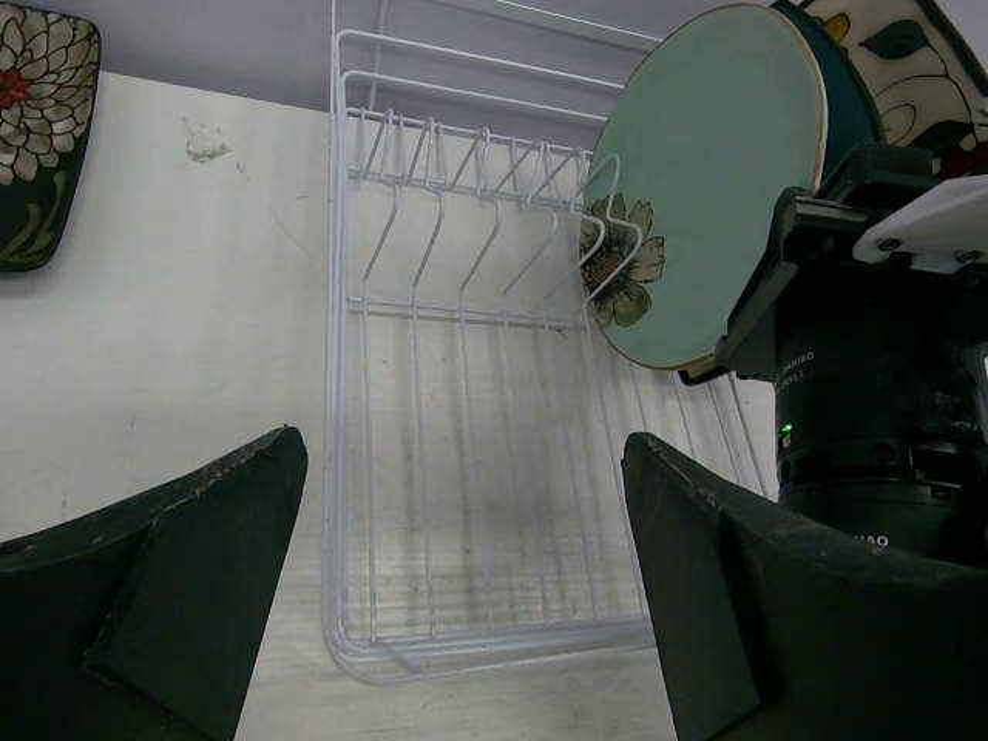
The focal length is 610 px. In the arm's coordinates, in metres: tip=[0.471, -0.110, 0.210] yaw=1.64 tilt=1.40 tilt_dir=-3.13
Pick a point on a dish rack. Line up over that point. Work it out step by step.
Dish rack: at (485, 408)
Spot straight below the gripper: (350, 582)
Offset right in the picture: about 0.071 m
Offset up in the picture: about 0.108 m
Picture right, in the arm's axes = (cos(yaw), sin(yaw)) = (cos(1.64), sin(1.64)) = (-0.069, 0.998)
Picture up, in the arm's axes = (-sin(yaw), cos(yaw)) = (-0.998, -0.069)
Move = offset right * picture right + offset up * picture up = 0.071 * (-0.069, 0.998) + 0.108 * (-0.998, -0.069) = (-0.113, 0.063) m
Target = tip + move = (0.471, -0.110) + (-0.113, 0.063) = (0.358, -0.047) m
Distance to move = sqrt((-0.113)^2 + 0.063^2) = 0.129 m
Lined up to begin with (within 0.02 m)? 0.129 >= 0.02, so no
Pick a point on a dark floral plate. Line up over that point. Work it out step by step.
Dark floral plate: at (50, 50)
Spot straight below the gripper: (350, 582)
Offset right in the picture: about -0.219 m
Offset up in the picture: about 0.293 m
Picture right, in the arm's axes = (cos(yaw), sin(yaw)) = (cos(1.64), sin(1.64)) = (-0.069, 0.998)
Picture up, in the arm's axes = (-sin(yaw), cos(yaw)) = (-0.998, -0.069)
Move = offset right * picture right + offset up * picture up = -0.219 * (-0.069, 0.998) + 0.293 * (-0.998, -0.069) = (-0.277, -0.239) m
Target = tip + move = (0.471, -0.110) + (-0.277, -0.239) = (0.194, -0.349) m
Distance to move = sqrt((-0.277)^2 + (-0.239)^2) = 0.366 m
Lined up to begin with (within 0.02 m)? 0.366 >= 0.02, so no
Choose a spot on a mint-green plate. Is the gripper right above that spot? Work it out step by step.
Mint-green plate: at (715, 127)
Spot straight below the gripper: (350, 582)
Offset right in the picture: about 0.158 m
Offset up in the picture: about 0.233 m
Picture right, in the arm's axes = (cos(yaw), sin(yaw)) = (cos(1.64), sin(1.64)) = (-0.069, 0.998)
Picture up, in the arm's axes = (-sin(yaw), cos(yaw)) = (-0.998, -0.069)
Move = offset right * picture right + offset up * picture up = 0.158 * (-0.069, 0.998) + 0.233 * (-0.998, -0.069) = (-0.243, 0.142) m
Target = tip + move = (0.471, -0.110) + (-0.243, 0.142) = (0.228, 0.032) m
Distance to move = sqrt((-0.243)^2 + 0.142^2) = 0.281 m
Lined up (within 0.02 m)? 0.281 >= 0.02, so no
